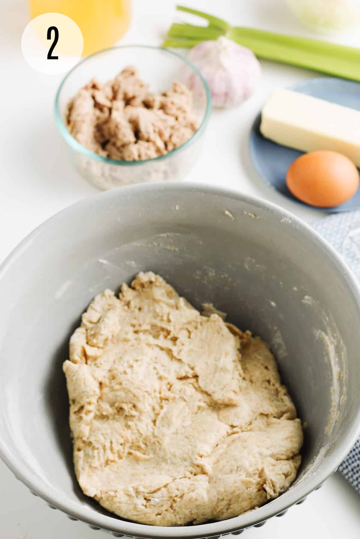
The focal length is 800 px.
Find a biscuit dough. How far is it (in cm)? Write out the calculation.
Location: (176, 410)
Opposite edges: (87, 309), (258, 505)
Size in pixels = √((258 − 87)² + (505 − 309)²) = 260 px
Physical size ≈ 16.4 cm
Depth = focal length × physical size / size in pixels = 800 × 16.4 / 260 = 50.5 cm
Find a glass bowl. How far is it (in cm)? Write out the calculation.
Location: (158, 82)
Opposite edges: (120, 185), (148, 46)
Size in pixels = √((148 − 120)² + (185 − 46)²) = 142 px
Physical size ≈ 11.3 cm
Depth = focal length × physical size / size in pixels = 800 × 11.3 / 142 = 63.7 cm
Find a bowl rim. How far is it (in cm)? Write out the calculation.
Location: (118, 161)
Opposite edges: (56, 124), (210, 93)
Size in pixels = √((210 − 56)² + (124 − 93)²) = 157 px
Physical size ≈ 12.0 cm
Depth = focal length × physical size / size in pixels = 800 × 12.0 / 157 = 61.1 cm
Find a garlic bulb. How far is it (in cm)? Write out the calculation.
Location: (225, 71)
Opposite edges: (195, 46), (251, 93)
Size in pixels = √((251 − 195)² + (93 − 46)²) = 73 px
Physical size ≈ 6.1 cm
Depth = focal length × physical size / size in pixels = 800 × 6.1 / 73 = 66.8 cm
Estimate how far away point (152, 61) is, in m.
0.676
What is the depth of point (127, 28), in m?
0.721
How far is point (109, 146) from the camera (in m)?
0.618
